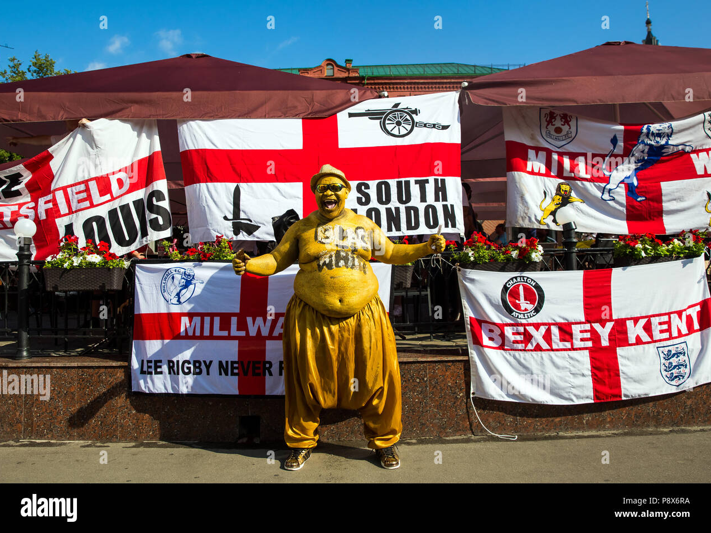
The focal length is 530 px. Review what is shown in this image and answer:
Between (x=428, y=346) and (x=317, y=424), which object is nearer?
(x=317, y=424)

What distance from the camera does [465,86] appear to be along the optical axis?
17.5 ft

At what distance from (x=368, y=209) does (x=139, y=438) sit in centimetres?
303

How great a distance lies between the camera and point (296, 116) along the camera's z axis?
17.8 ft

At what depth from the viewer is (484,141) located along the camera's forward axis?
7.56 m

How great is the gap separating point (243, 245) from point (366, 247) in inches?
157

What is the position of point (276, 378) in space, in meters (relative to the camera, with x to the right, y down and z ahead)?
(-0.67, 0.96, 4.50)

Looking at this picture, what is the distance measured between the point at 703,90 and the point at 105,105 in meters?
5.95

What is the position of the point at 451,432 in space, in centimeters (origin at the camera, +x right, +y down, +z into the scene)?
(83, 142, 453)

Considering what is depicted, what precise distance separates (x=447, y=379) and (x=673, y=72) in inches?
151

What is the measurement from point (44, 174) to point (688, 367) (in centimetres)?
650

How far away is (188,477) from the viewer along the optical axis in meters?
3.78

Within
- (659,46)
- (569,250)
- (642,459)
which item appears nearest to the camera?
(642,459)

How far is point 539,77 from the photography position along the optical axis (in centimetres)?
528

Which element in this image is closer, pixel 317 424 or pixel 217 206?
pixel 317 424

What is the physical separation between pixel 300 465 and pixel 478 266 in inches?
90.9

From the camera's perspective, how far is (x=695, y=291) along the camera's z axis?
4.80 m

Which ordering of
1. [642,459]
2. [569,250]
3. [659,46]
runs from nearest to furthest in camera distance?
[642,459]
[569,250]
[659,46]

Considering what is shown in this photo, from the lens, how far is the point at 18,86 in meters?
5.55

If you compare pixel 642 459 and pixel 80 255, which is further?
pixel 80 255

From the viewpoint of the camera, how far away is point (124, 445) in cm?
451

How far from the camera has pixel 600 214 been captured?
552 centimetres

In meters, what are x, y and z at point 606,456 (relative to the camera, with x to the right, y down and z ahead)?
(1.89, 1.44, 3.99)
